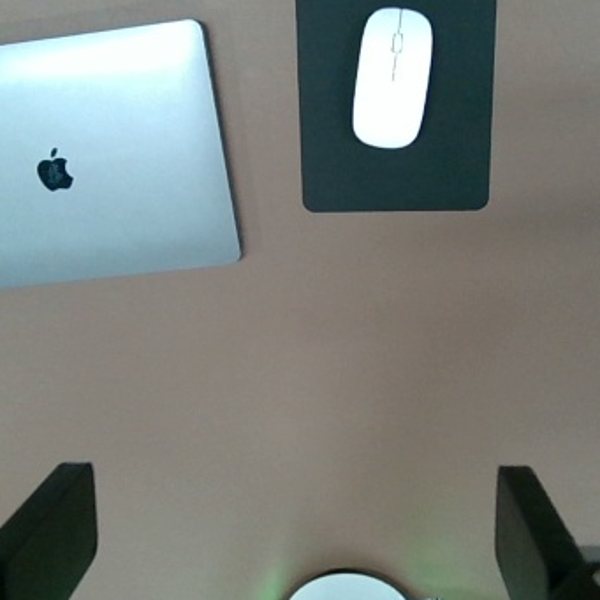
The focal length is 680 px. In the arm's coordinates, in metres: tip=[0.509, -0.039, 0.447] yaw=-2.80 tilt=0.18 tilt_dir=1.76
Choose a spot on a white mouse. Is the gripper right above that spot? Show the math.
White mouse: at (396, 46)
Going straight down, the gripper lands at: (339, 177)
Error right in the picture ≈ 0.048 m
Error up in the picture ≈ 0.110 m
Picture right, in the arm's axes = (cos(yaw), sin(yaw)) = (cos(-2.80), sin(-2.80)) = (-0.942, -0.335)
Picture up, in the arm's axes = (-sin(yaw), cos(yaw)) = (0.335, -0.942)
Move = error right × picture right + error up × picture up = 0.048 × (-0.942, -0.335) + 0.110 × (0.335, -0.942) = (-0.008, -0.120) m
Goal = tip + move = (0.509, -0.039) + (-0.008, -0.120) = (0.501, -0.159) m
Length of the move = √((-0.008)² + (-0.120)²) = 0.120 m
Lined up (within 0.02 m)? 0.120 ≥ 0.02, so no
